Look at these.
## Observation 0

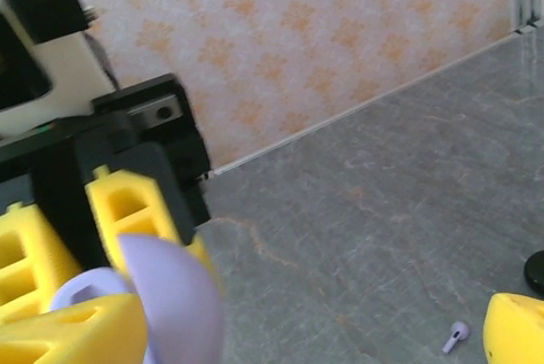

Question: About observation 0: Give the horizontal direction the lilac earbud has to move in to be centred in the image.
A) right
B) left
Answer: B) left

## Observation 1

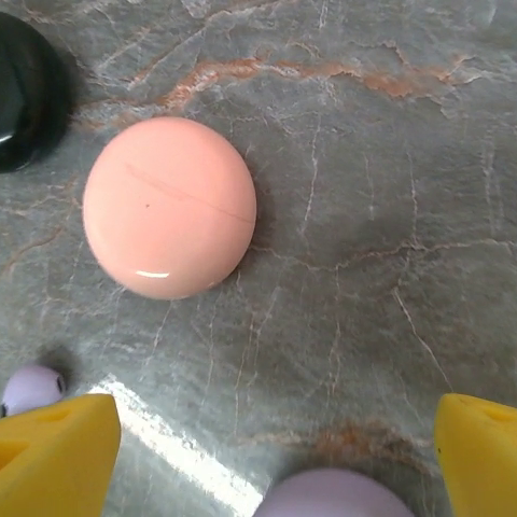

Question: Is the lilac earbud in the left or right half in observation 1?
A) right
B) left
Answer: B) left

